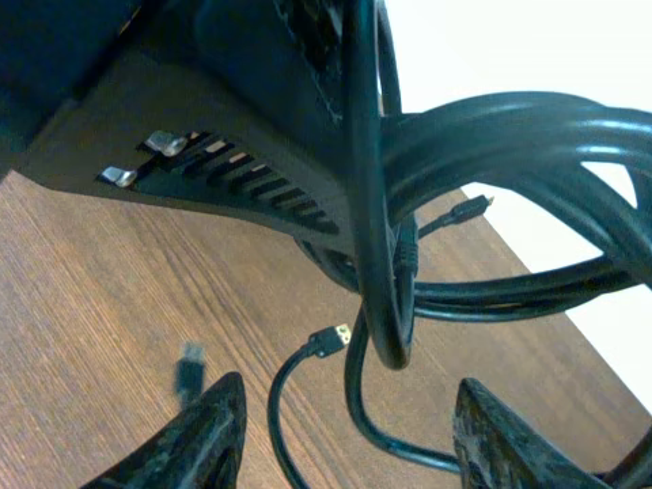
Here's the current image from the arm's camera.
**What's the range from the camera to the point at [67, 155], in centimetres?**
About 7.9 centimetres

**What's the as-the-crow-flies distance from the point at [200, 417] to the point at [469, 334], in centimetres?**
About 50.2 centimetres

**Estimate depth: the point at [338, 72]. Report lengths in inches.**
About 3.6 inches

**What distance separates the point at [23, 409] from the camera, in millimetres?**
About 332 millimetres

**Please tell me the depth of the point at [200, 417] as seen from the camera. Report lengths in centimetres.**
About 7.5 centimetres

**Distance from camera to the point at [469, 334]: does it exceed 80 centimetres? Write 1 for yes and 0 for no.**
0

